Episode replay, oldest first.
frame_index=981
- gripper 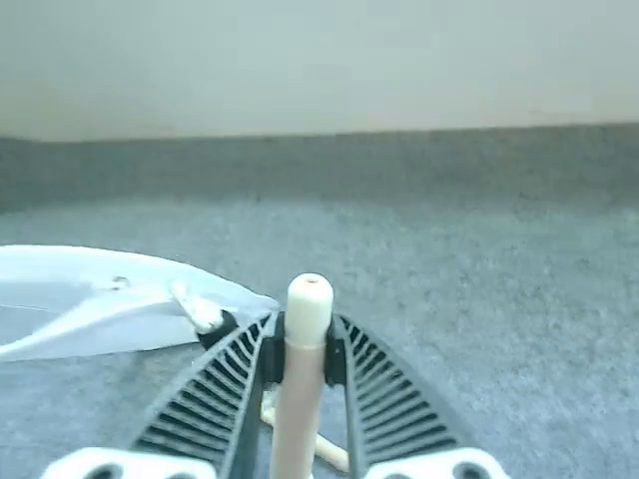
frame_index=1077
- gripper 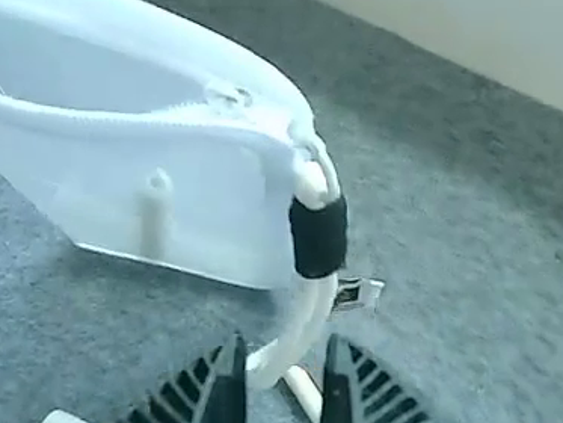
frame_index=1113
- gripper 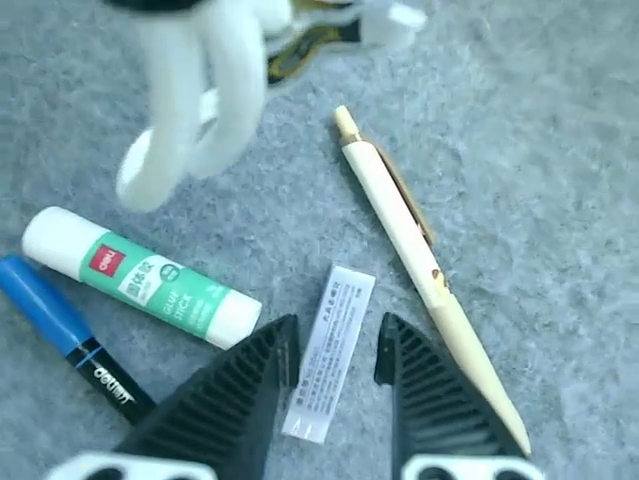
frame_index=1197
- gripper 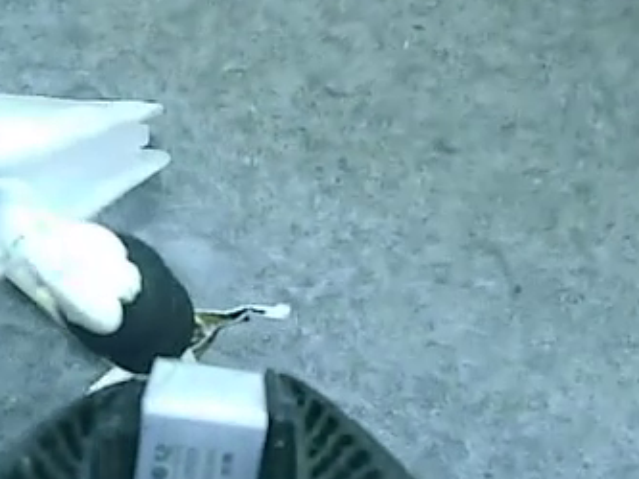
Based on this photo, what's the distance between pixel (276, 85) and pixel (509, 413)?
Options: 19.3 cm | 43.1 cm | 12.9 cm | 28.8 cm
12.9 cm
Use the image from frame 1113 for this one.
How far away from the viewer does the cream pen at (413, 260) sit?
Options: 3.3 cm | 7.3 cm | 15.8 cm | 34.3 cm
15.8 cm
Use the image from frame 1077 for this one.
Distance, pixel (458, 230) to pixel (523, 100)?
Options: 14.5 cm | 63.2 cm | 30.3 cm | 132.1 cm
14.5 cm
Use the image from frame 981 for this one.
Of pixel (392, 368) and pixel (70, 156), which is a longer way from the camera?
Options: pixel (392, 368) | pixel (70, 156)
pixel (70, 156)
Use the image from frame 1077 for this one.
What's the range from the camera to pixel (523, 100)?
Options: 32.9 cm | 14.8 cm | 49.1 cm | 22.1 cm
49.1 cm
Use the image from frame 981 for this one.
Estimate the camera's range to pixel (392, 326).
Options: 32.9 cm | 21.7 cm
32.9 cm
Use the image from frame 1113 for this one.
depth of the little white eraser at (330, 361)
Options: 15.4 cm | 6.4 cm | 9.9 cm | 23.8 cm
15.4 cm
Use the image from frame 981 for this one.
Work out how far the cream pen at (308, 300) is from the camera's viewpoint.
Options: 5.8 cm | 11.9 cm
11.9 cm
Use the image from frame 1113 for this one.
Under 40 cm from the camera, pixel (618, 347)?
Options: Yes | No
Yes
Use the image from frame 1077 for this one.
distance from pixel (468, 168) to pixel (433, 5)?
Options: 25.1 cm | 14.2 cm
14.2 cm
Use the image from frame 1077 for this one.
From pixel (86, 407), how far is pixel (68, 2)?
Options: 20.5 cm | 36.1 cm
20.5 cm
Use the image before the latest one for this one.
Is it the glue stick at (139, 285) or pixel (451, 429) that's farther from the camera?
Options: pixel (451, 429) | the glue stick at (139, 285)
the glue stick at (139, 285)
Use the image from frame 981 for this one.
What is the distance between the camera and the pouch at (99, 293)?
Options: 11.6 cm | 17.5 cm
17.5 cm
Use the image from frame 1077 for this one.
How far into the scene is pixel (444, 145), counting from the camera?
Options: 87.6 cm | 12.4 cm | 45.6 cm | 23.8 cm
45.6 cm
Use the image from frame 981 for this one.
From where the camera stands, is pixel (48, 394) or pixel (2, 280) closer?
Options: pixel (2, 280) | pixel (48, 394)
pixel (2, 280)
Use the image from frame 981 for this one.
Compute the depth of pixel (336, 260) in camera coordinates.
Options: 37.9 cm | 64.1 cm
37.9 cm
